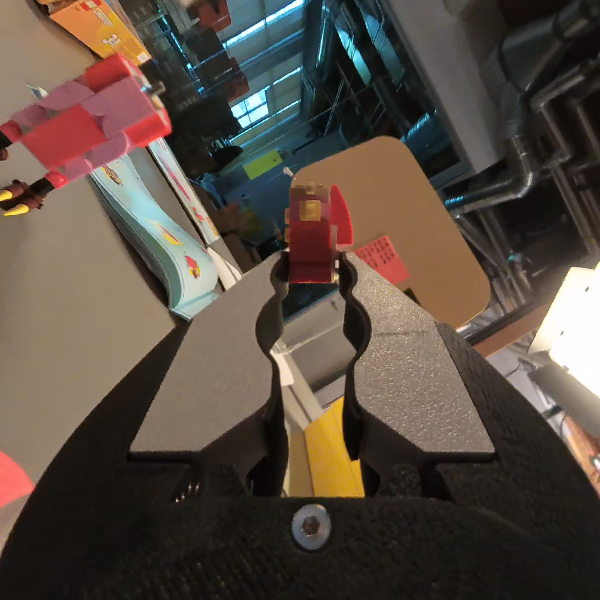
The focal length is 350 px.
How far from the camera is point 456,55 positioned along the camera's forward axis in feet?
8.57

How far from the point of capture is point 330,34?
467.9cm

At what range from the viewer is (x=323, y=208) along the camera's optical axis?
13.3cm

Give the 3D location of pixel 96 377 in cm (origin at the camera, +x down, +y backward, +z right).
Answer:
(3.5, -17.1, -9.5)

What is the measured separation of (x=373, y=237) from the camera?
0.54m

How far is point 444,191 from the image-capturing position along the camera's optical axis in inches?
146.55

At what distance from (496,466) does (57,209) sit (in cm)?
24.9

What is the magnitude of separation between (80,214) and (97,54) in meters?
0.43

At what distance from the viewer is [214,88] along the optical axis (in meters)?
4.46

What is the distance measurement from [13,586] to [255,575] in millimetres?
34

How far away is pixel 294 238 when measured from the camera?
5.10 inches

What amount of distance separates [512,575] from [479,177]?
12.555 ft

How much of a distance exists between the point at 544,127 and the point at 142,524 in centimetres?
323.4

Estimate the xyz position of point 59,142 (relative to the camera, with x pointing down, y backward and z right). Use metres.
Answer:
(-0.070, -0.155, -0.105)

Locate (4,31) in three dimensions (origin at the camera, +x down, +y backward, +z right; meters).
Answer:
(-0.210, -0.271, -0.227)

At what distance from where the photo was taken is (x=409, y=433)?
0.220ft

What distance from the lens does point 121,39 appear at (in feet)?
1.60
